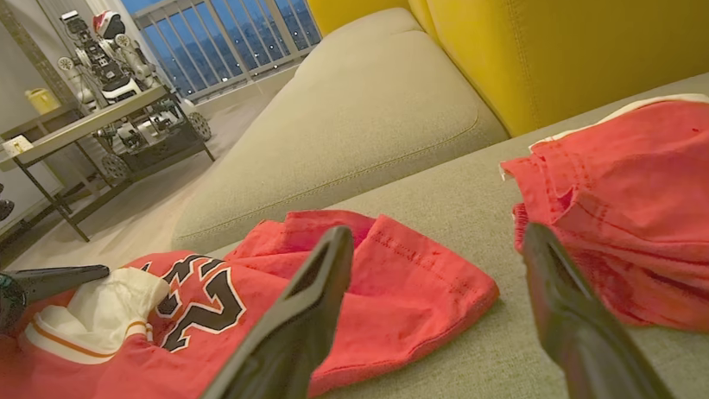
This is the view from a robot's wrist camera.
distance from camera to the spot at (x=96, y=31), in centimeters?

260.6 cm

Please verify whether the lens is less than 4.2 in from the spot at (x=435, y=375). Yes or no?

no

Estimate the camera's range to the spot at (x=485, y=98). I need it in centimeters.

63.1 cm

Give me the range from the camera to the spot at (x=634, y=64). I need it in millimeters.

425 mm

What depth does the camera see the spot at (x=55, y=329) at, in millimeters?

364 mm

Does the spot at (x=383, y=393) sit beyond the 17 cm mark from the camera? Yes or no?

yes

